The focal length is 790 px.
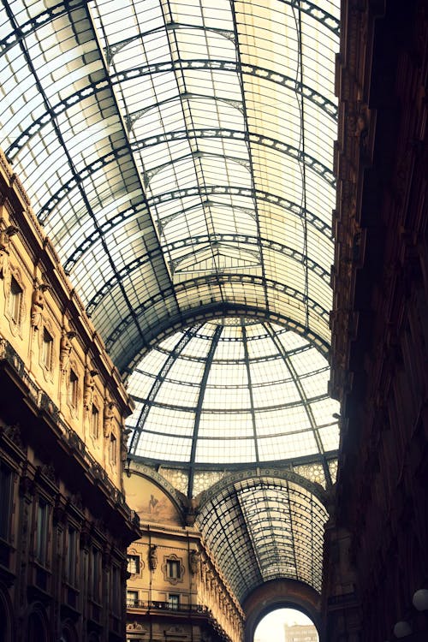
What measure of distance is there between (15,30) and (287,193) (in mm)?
20092

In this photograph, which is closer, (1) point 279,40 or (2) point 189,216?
(1) point 279,40

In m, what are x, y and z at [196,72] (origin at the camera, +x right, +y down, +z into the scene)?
(-0.91, -12.96, 41.16)

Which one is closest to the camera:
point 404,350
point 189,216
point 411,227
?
point 411,227

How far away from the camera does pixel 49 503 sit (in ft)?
107

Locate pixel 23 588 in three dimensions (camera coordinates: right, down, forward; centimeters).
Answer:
(-669, 939, 2773)

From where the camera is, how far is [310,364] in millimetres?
77625

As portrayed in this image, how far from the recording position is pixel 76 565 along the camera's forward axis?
35469mm

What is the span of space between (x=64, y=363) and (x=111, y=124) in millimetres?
13372

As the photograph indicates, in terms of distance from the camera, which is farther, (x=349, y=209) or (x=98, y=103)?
(x=98, y=103)

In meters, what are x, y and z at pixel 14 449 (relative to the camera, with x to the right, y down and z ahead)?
(-7.14, 4.60, 28.23)

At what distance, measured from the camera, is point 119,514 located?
1682 inches

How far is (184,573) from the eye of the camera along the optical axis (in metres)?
65.8

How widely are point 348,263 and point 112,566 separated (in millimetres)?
22166

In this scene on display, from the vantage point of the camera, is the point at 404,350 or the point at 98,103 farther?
the point at 98,103

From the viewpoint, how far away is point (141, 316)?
60594mm

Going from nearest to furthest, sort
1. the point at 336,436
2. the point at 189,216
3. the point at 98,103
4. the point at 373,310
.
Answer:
the point at 373,310, the point at 98,103, the point at 189,216, the point at 336,436

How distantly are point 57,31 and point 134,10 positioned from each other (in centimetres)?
408

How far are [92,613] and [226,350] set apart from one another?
44231mm

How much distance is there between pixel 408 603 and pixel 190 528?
141 feet

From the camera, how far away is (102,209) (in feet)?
153

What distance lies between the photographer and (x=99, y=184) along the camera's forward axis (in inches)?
1763

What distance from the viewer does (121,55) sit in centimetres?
3806
